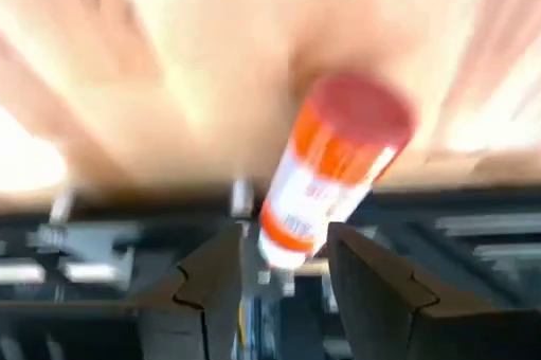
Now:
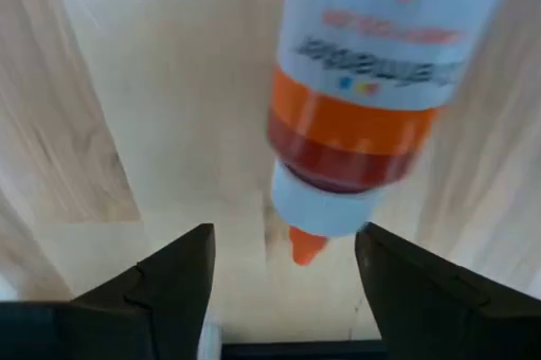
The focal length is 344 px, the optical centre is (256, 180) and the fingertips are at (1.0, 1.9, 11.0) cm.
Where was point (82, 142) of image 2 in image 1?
out of view
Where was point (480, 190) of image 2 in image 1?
[536, 24]
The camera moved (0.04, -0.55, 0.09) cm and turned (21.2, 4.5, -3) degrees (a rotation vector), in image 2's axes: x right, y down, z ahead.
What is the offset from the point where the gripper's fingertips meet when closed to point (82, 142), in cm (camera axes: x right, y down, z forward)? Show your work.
Match in image 1: out of view, so can't triangulate
Estimated depth ≈ 10.3 cm
Right of the camera = (x - centre x) · depth / focal length = (82 - 256) · 10.3 / 344 = -5.2 cm
Down from the camera = (y - centre y) · depth / focal length = (142 - 180) · 10.3 / 344 = -1.1 cm
Offset = (right, down, depth) - fingertips = (-5.2, -1.1, 10.3) - (1.0, 1.9, 11.0) = (-6.2, -3.0, -0.7) cm
If I closed now, would that point be between the fingertips? no
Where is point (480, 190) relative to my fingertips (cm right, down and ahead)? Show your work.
Match in image 1: (536, 24)
Lens distortion: small, but the point shifts too little to triangulate reliably
Estimated depth ≈ 11.7 cm
Right of the camera = (x - centre x) · depth / focal length = (480 - 256) · 11.7 / 344 = 7.6 cm
Down from the camera = (y - centre y) · depth / focal length = (190 - 180) · 11.7 / 344 = 0.3 cm
Offset = (right, down, depth) - fingertips = (7.6, 0.3, 11.7) - (1.0, 1.9, 11.0) = (6.6, -1.6, 0.7) cm
If I closed now, would that point be between the fingertips? no
